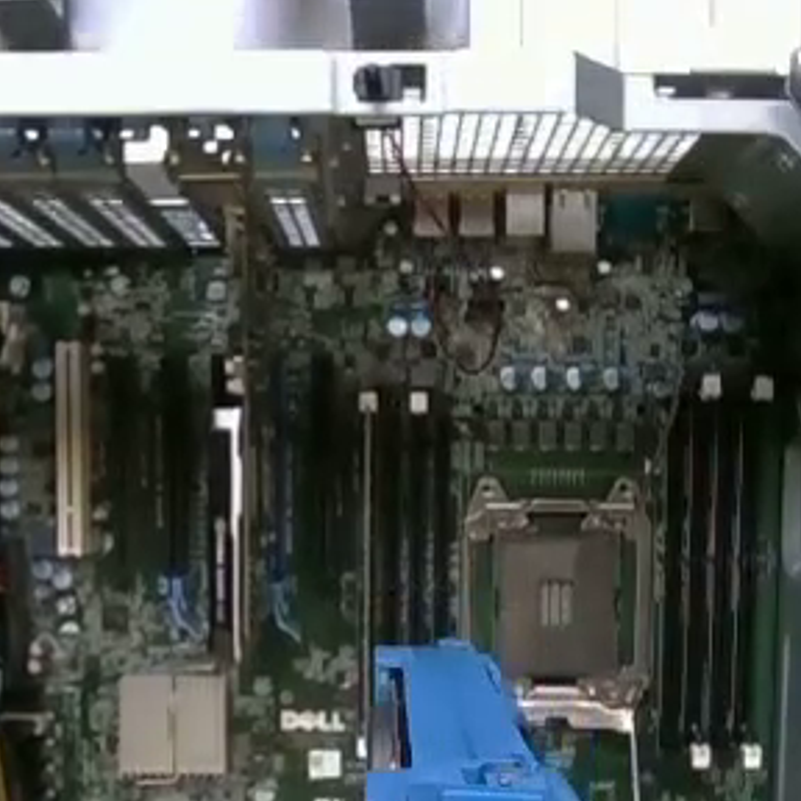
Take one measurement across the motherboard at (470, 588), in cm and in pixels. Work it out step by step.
True span ≈ 31.5 cm
Endpoints: (12, 602), (771, 580)
Span in the image = √((771 − 12)² + (602 − 580)²) = 759 px
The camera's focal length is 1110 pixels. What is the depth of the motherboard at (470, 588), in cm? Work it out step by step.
Depth = focal length × true span ÷ span in the image = 1110 × 31.5 ÷ 759 = 46.1 cm
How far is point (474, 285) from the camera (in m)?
0.44
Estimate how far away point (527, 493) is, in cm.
45.2
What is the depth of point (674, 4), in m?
0.45
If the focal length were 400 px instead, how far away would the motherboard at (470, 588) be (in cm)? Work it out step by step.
Depth = focal length × true span ÷ span in the image = 400 × 31.5 ÷ 759 = 16.6 cm
